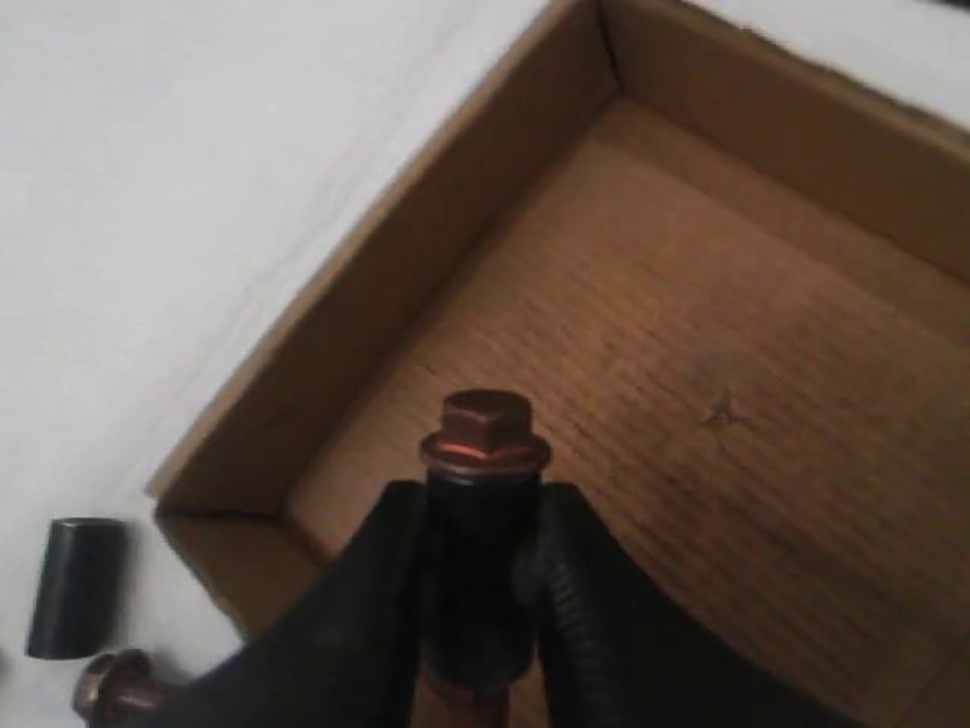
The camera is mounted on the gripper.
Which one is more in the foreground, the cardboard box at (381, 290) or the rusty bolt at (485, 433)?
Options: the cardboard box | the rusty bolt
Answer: the rusty bolt
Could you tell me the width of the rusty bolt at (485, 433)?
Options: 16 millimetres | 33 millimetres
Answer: 16 millimetres
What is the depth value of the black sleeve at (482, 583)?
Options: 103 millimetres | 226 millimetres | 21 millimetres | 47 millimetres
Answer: 103 millimetres
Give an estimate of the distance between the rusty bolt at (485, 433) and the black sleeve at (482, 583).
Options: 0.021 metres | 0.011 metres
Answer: 0.021 metres
